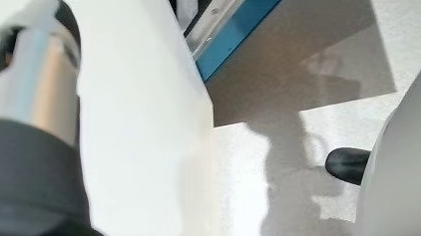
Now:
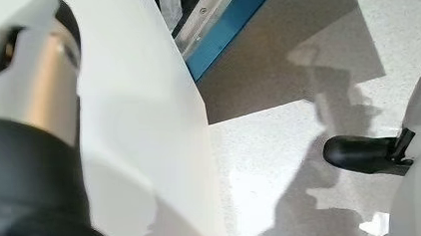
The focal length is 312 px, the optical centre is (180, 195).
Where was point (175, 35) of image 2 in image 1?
[186, 34]
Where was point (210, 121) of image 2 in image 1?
[215, 124]
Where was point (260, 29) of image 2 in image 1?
[276, 37]
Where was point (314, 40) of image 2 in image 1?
[328, 52]
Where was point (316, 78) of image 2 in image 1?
[327, 89]
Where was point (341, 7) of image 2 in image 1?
[359, 22]
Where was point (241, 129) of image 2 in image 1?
[247, 134]
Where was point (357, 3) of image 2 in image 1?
[376, 19]
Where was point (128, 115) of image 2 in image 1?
[119, 97]
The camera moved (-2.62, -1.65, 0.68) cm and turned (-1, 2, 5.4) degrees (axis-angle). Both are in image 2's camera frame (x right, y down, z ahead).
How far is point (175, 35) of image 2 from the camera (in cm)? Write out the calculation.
In image 1: (186, 34)
Lens distortion: small
Without the rotation = (186, 34) rotated by (1, -2, -5.4) degrees = (160, 28)
Shift in x = 160 - 175 = -15 px
Pixels from centre = 160 - 180 = -20 px
Depth = (focal length * move right - pixels from centre * move ahead) / shift = (312 * (-2.62) - (-20) * 0.68) / (-15) = (-817.44 - (-13.6)) / (-15) = -803.84 / (-15) = 53.6 cm
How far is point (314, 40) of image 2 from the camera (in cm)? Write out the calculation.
In image 1: (328, 52)
Lens distortion: too large to triangulate
Depth ~ 73.7 cm
